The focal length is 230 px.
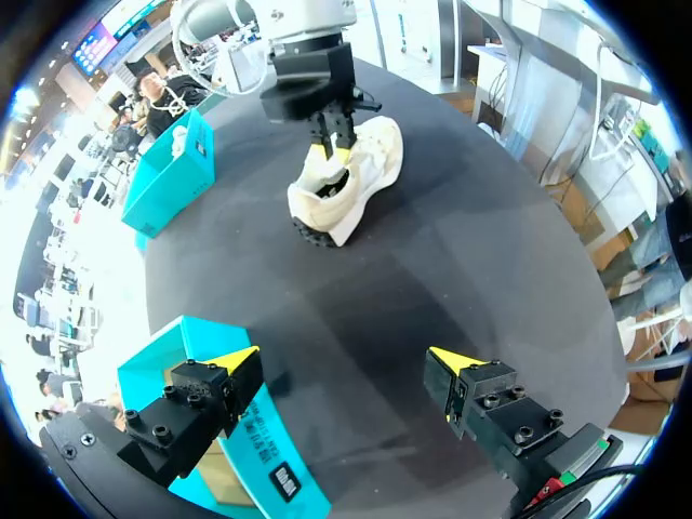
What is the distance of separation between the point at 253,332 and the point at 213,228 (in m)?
0.268

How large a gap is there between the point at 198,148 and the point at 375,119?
48.3 centimetres

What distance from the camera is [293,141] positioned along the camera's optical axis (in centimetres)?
50.1

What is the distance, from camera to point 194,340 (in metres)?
0.232

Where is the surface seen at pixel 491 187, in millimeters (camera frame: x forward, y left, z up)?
(348, -276, 145)

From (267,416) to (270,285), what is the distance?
218mm

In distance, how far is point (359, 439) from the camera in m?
0.265

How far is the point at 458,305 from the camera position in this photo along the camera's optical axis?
11.87 inches

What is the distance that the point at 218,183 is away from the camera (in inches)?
20.33

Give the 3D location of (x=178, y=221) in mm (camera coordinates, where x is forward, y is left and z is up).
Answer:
(514, 465, 123)

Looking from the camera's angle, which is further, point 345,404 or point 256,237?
point 256,237

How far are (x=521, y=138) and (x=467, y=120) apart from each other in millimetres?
311

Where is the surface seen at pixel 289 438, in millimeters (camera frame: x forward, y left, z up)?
(279, 87, -276)

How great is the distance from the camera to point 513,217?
1.054 ft

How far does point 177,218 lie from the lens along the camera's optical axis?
52.0cm

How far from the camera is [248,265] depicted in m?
0.403

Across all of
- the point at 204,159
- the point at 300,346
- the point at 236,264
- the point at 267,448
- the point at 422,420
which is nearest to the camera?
the point at 267,448

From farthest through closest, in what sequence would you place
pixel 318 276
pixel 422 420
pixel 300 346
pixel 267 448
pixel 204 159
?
pixel 204 159 > pixel 318 276 > pixel 300 346 > pixel 422 420 > pixel 267 448

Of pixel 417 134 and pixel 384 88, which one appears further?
pixel 384 88

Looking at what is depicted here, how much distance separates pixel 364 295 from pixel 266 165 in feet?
1.267

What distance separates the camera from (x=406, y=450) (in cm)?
24.5

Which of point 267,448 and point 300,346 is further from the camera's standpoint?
point 300,346

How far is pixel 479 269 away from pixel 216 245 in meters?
0.504
